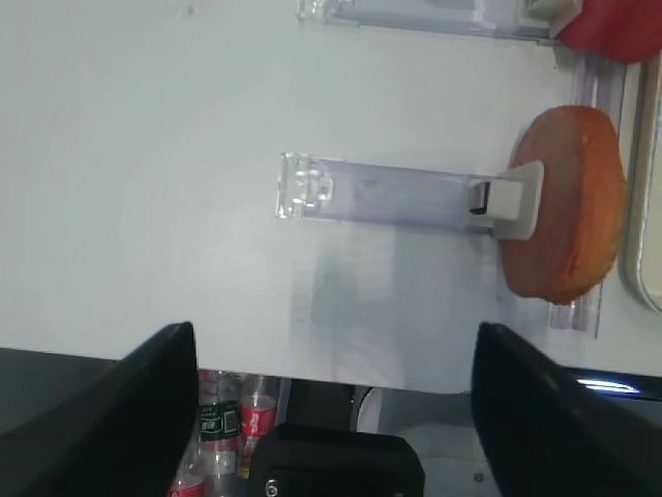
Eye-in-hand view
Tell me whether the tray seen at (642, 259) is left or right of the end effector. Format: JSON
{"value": "right"}
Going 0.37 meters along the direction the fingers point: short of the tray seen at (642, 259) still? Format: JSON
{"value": false}
